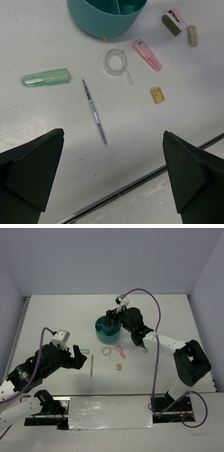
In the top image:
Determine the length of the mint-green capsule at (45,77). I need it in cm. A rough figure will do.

About 9 cm

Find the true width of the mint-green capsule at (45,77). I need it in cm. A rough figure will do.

About 3 cm

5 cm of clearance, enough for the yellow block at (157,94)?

Yes

